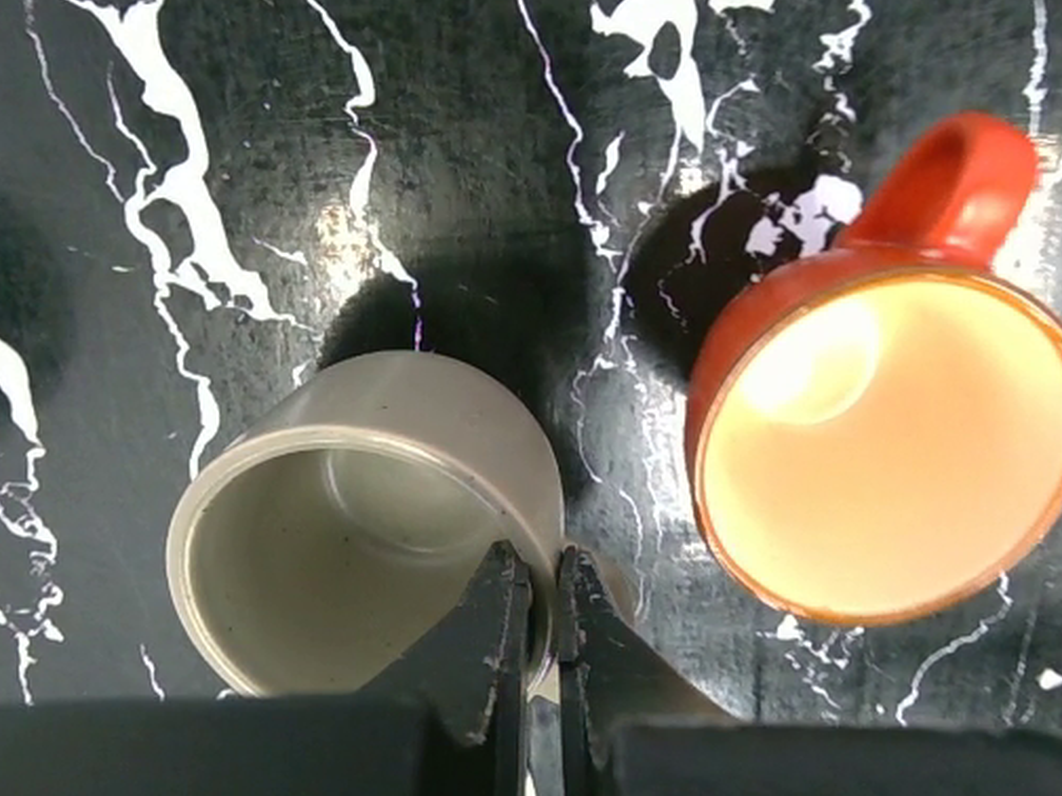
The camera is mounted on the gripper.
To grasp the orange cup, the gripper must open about 6.2 centimetres.
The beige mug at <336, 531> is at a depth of 17.6 centimetres.
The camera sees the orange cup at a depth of 15.7 centimetres.
